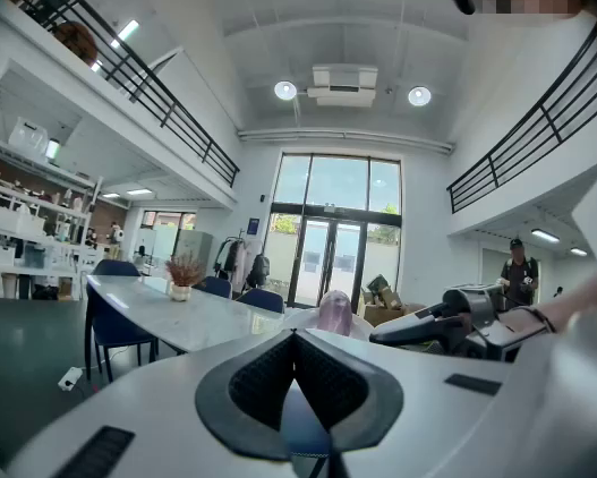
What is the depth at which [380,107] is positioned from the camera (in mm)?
4076

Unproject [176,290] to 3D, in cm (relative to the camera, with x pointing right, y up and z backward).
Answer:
(-63.3, -26.4, -74.5)

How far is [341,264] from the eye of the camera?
421.7cm

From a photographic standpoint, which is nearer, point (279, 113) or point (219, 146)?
point (219, 146)

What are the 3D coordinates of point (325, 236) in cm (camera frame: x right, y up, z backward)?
(70.6, 7.6, -442.2)

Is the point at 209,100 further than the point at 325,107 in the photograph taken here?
No

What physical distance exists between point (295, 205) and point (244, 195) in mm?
1502

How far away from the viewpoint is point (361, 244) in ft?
13.865

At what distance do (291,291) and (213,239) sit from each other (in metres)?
2.651

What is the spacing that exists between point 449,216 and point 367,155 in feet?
9.216

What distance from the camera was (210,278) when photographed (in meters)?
1.280

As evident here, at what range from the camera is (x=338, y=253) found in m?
4.288

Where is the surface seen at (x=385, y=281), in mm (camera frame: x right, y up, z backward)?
(1889, -901, -3434)

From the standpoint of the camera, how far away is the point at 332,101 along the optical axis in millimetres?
3675

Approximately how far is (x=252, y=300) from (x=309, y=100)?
5439 millimetres

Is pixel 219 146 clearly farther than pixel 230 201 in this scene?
No

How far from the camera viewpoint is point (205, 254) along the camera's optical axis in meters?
4.278

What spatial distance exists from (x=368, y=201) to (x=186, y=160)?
435.2cm

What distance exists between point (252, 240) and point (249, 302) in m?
3.271

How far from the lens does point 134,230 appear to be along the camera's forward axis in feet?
16.154

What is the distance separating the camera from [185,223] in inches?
201.92
